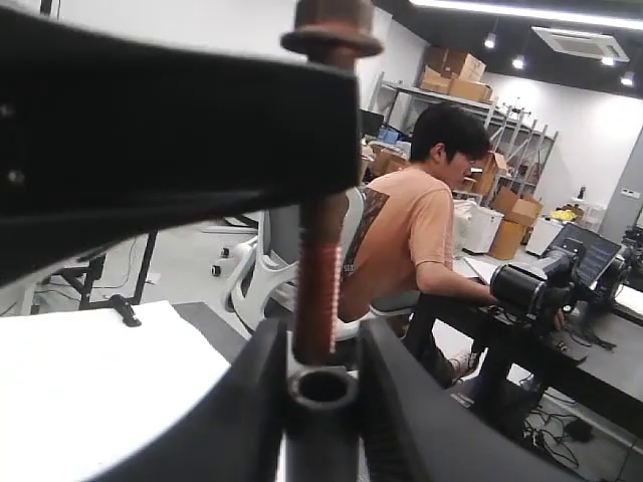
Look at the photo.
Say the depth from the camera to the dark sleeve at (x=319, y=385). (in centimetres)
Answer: 11.0 cm
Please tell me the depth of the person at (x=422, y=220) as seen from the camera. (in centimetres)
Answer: 142.6 cm
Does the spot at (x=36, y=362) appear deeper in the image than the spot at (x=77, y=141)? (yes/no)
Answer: yes
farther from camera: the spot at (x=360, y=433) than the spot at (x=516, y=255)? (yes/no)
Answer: no
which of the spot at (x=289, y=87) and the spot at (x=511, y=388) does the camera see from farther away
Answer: the spot at (x=511, y=388)
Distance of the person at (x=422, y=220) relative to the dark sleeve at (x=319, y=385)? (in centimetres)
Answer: 134.8 cm
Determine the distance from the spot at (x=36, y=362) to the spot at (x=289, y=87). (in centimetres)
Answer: 61.6 cm
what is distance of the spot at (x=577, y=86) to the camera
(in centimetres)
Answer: 605.4 cm
